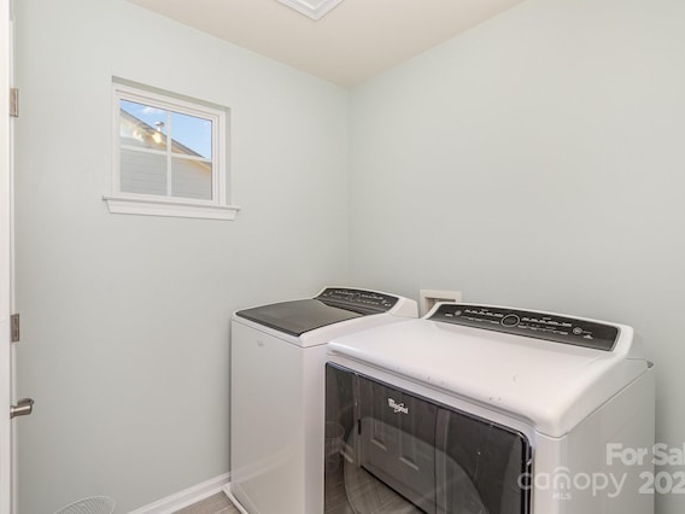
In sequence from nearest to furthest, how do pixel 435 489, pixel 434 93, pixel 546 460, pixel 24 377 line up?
pixel 546 460 → pixel 435 489 → pixel 24 377 → pixel 434 93

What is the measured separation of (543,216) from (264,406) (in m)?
1.47

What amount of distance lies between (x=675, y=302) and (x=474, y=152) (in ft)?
3.23

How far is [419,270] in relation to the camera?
194 cm

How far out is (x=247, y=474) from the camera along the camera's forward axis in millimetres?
1664

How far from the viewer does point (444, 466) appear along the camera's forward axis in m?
0.89

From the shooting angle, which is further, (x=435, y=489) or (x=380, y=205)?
(x=380, y=205)

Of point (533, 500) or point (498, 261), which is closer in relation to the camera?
point (533, 500)

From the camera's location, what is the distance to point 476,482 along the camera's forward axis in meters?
0.82

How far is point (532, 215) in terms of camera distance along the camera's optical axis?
1494mm

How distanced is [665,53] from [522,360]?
1167mm

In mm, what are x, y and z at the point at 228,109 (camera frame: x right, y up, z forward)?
(-625, 811, 1882)

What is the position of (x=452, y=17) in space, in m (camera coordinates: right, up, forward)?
(0.53, 1.14, 1.63)

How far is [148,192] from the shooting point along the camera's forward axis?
1.72 metres

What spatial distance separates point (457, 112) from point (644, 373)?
1.36m

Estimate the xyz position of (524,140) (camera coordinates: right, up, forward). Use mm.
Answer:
(808, 518, 1517)

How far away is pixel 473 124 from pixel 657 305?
1.07m

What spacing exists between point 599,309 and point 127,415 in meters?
2.07

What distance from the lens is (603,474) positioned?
851 mm

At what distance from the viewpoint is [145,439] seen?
164 centimetres

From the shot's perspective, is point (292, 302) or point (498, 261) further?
point (292, 302)

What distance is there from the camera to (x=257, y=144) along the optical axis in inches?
77.9

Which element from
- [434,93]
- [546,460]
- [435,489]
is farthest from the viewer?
[434,93]
